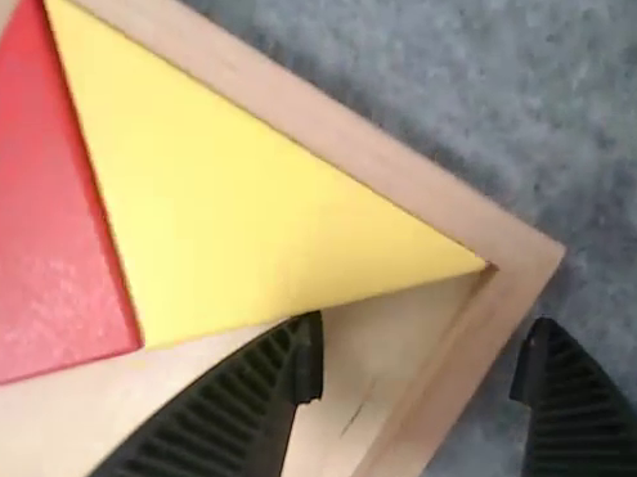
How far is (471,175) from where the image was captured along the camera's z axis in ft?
0.400

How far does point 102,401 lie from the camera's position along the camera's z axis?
0.130 metres

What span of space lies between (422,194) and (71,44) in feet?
0.234

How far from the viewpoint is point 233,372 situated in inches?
4.03

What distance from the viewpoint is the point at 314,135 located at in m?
0.111

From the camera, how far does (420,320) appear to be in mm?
124

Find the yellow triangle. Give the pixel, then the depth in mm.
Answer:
[237, 224], 116 mm

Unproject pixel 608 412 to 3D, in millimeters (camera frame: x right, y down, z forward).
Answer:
(46, 28, 92)

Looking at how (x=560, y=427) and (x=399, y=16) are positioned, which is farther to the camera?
(x=399, y=16)

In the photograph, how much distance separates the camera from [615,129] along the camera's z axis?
12.0 centimetres

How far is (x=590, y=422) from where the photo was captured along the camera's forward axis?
9.0cm

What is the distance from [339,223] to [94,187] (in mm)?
48

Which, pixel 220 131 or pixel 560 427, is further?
pixel 220 131

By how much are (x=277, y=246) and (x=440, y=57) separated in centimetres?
5.1

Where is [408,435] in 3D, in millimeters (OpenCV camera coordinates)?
(19, 41, 122)

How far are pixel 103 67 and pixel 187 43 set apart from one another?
0.016 m

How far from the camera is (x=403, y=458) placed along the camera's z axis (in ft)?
0.404
